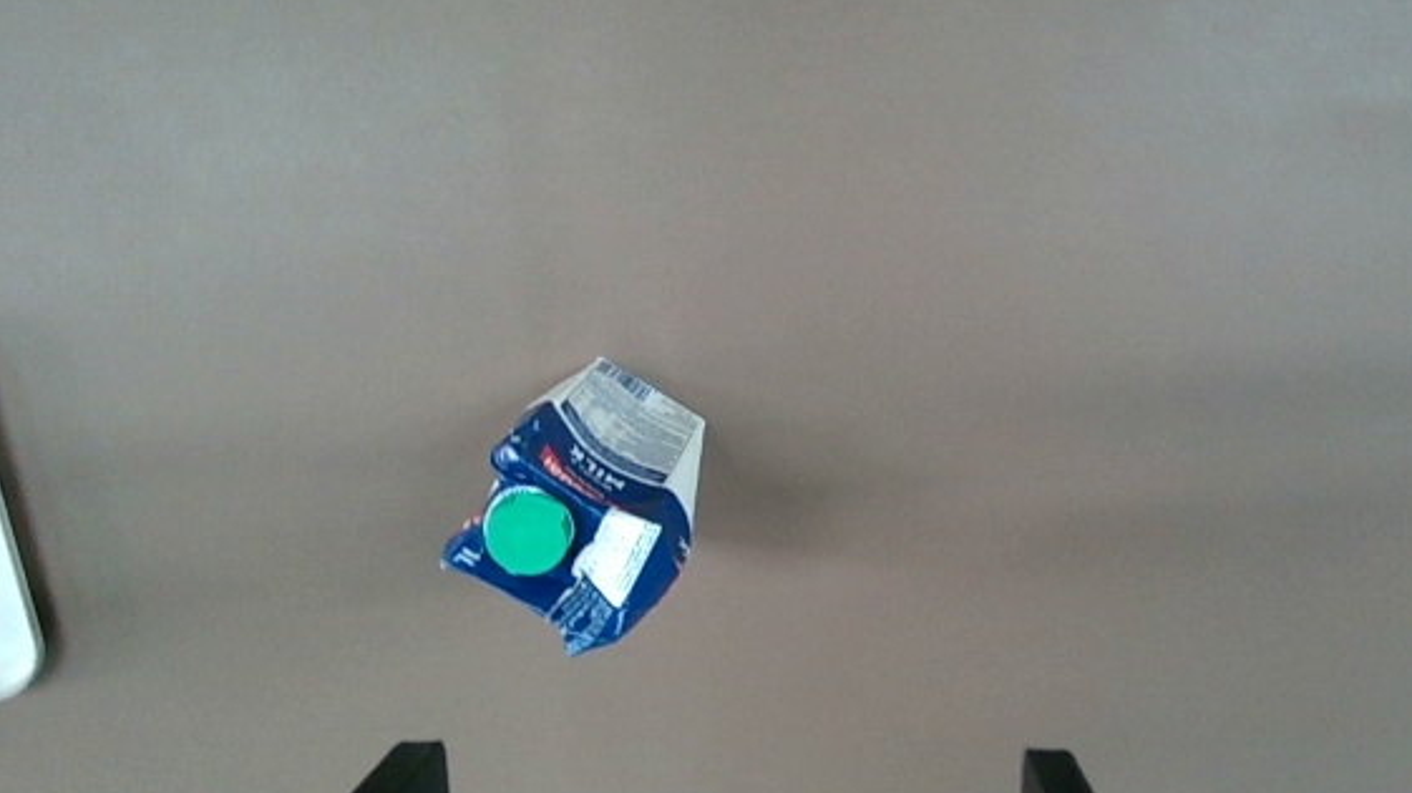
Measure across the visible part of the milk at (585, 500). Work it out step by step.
Actual size ≈ 8.2 cm
Opposite edges: (501, 442), (681, 567)
Apparent size = √((681 - 501)² + (567 - 442)²) = 219 px
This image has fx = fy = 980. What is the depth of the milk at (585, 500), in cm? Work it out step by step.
Distance = focal length × actual size / apparent size = 980 × 8.2 / 219 = 36.7 cm
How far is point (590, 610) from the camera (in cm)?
35.3
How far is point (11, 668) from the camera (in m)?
0.567
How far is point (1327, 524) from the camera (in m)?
0.578
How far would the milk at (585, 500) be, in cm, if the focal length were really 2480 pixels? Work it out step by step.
Distance = focal length × actual size / apparent size = 2480 × 8.2 / 219 = 92.9 cm
